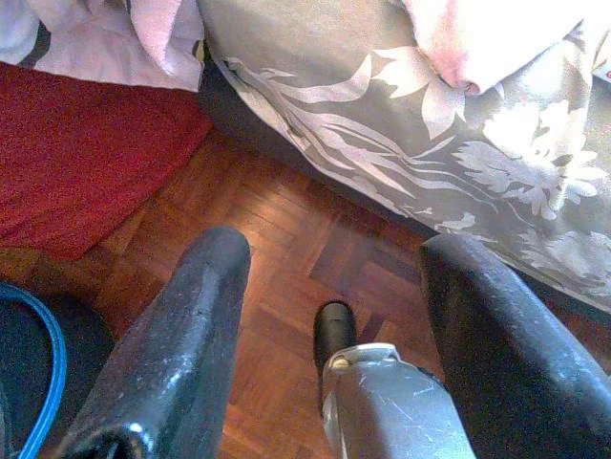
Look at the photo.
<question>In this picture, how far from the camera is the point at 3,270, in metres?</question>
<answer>0.659 m</answer>
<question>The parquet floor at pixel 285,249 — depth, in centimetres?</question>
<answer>64.8 cm</answer>
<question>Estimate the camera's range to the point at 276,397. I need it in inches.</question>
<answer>25.2 in</answer>
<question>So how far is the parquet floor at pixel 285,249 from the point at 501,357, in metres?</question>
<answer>0.587 m</answer>
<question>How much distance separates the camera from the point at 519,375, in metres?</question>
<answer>0.060 m</answer>
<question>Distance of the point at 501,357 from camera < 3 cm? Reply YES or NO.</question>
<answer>NO</answer>
